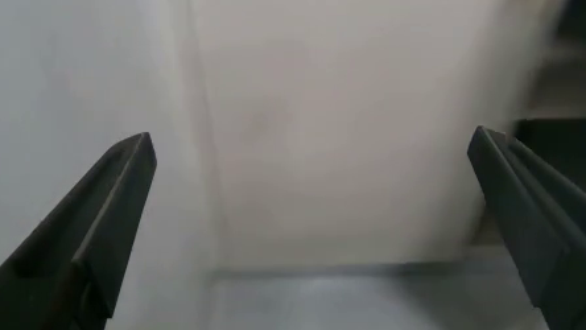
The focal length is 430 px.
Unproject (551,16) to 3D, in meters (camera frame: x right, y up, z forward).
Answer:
(0.285, 0.164, 0.477)

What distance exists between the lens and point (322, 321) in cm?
79.5

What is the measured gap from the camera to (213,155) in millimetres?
578

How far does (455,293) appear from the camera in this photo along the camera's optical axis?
0.85m

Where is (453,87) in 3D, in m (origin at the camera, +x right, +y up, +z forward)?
(0.196, 0.095, 0.530)

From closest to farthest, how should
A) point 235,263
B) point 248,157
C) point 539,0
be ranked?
point 539,0
point 248,157
point 235,263

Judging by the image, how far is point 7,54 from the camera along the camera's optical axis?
22.4 cm

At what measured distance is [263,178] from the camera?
614 mm

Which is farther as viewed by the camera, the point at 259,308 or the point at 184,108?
the point at 259,308

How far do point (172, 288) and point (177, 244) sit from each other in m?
0.05

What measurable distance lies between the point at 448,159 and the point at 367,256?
0.776 ft

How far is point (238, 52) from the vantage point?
48.0 centimetres

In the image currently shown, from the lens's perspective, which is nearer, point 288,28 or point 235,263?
point 288,28

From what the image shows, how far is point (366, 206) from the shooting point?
665 millimetres

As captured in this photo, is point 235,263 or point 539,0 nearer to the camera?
point 539,0

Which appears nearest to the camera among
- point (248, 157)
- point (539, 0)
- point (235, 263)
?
point (539, 0)

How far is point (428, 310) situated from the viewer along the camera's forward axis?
819 millimetres

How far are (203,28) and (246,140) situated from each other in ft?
0.53

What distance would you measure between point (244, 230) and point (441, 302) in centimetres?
42.2

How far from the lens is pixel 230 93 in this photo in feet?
1.69

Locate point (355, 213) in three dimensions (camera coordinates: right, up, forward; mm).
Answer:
(96, -75, 673)

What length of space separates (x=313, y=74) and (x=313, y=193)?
0.653 ft

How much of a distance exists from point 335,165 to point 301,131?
0.261 feet
